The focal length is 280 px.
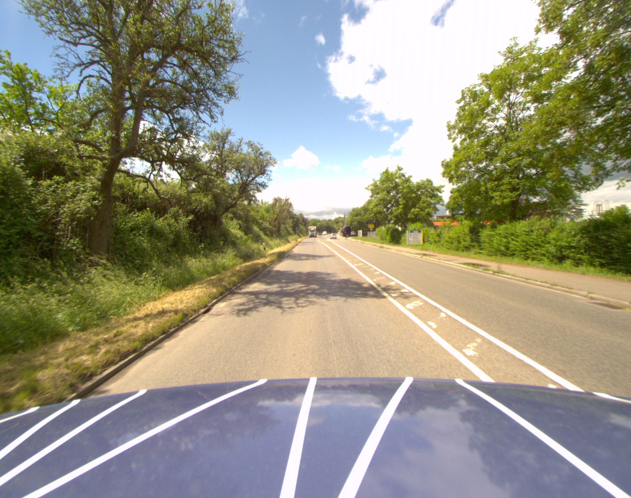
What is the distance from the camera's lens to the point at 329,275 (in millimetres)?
11217

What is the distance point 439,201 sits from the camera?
32.4 m

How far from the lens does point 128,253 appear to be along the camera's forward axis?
1004cm

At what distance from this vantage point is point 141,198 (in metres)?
12.6

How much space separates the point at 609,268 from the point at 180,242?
1783 cm

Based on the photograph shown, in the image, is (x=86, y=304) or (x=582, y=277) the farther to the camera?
(x=582, y=277)

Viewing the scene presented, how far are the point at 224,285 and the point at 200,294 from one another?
4.04 feet

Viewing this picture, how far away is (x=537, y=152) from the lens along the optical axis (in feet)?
48.0

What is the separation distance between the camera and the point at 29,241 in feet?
22.4

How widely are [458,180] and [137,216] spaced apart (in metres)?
17.6

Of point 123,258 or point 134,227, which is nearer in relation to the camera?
point 123,258

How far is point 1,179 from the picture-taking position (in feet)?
19.8

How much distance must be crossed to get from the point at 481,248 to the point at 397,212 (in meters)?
15.5

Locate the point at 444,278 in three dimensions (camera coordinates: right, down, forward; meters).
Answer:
(4.57, 1.04, 10.12)

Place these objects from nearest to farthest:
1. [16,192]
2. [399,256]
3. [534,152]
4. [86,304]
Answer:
[86,304], [16,192], [534,152], [399,256]

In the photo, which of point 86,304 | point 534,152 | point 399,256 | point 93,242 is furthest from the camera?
point 399,256

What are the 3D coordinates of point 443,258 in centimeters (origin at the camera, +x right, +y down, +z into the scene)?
(795, 53, 1769)

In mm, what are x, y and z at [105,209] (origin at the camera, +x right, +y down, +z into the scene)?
(-6408, -1209, 8585)

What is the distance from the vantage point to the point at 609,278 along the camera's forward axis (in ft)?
30.3

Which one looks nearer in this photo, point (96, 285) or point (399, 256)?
point (96, 285)

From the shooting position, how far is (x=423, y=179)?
109ft

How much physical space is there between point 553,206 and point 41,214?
2361 centimetres

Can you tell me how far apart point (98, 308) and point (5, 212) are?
172 inches
